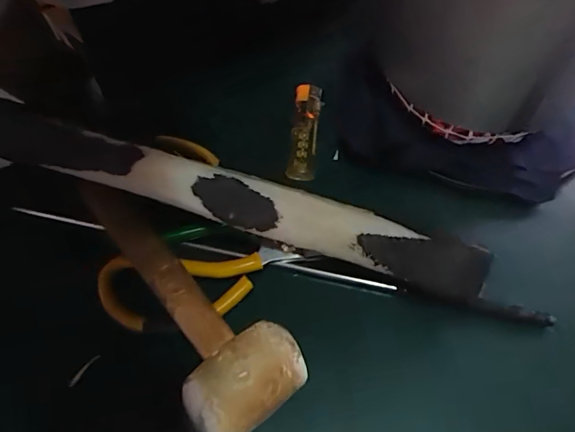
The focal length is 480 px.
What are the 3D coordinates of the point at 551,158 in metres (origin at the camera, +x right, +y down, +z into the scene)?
(0.200, -0.043, 0.354)

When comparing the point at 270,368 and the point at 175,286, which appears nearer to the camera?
the point at 270,368

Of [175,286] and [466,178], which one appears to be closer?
[175,286]

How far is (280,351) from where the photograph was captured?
0.800ft

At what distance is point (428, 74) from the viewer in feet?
1.110

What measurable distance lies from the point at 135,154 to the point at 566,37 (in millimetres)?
292

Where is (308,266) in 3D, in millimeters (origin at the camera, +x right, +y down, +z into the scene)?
(14, 33, 314)

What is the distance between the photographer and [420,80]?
34.0 cm

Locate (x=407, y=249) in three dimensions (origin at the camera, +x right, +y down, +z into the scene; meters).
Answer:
(0.072, 0.020, 0.281)

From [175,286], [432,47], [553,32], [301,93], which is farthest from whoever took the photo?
[301,93]

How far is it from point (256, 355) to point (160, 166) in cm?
12.1

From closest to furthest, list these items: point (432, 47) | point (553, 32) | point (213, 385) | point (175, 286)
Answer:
point (213, 385) < point (175, 286) < point (553, 32) < point (432, 47)

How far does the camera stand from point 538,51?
1.022ft

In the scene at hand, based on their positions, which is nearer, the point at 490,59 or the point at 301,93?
the point at 490,59

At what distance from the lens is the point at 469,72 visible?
0.329m

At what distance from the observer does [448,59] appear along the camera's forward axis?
33.3 cm

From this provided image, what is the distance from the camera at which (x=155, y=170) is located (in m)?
0.278

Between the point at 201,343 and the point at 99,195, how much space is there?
0.117 m

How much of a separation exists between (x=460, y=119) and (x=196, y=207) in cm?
19.2

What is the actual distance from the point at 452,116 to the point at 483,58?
0.143ft

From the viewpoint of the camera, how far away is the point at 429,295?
0.937ft

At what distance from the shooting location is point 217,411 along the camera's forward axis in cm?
22.9

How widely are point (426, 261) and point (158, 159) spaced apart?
0.557 ft
